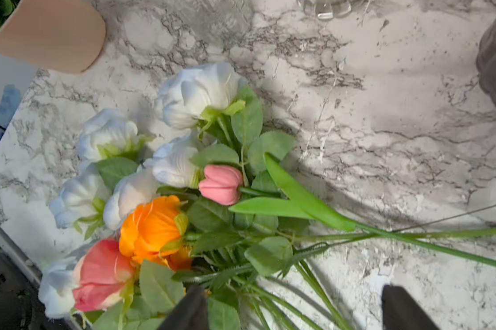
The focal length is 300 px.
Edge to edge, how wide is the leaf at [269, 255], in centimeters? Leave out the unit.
3.6
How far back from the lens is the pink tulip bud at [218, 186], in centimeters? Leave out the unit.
27.4
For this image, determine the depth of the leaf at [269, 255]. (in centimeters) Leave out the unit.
25.4
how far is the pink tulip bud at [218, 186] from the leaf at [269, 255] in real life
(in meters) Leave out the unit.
0.073
